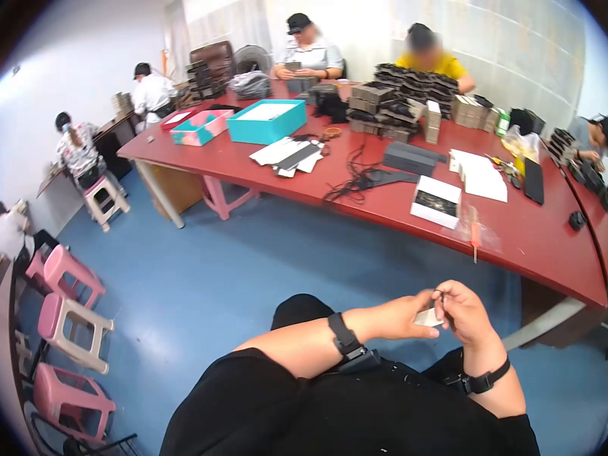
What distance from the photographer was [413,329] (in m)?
0.324

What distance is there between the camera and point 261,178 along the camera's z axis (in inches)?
21.91

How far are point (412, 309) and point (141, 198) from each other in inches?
88.63

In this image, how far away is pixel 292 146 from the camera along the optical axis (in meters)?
0.605

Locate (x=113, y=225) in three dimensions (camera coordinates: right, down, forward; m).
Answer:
(-1.623, -0.038, 1.506)

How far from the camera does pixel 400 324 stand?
320mm

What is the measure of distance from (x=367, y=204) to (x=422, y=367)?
80.5cm

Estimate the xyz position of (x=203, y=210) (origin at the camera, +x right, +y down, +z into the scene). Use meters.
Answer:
(-0.762, -0.138, 1.661)

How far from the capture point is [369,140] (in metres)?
0.636

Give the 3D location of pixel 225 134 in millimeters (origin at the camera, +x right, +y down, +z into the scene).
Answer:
(-289, -343, 775)

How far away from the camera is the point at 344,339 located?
327 millimetres

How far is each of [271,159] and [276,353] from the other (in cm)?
43.9

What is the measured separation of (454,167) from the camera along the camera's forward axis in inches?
20.03

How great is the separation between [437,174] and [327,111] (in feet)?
1.627

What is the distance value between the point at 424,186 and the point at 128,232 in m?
1.970

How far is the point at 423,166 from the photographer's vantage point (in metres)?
0.511

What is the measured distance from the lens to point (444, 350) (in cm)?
84.7

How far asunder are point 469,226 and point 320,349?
36.7cm
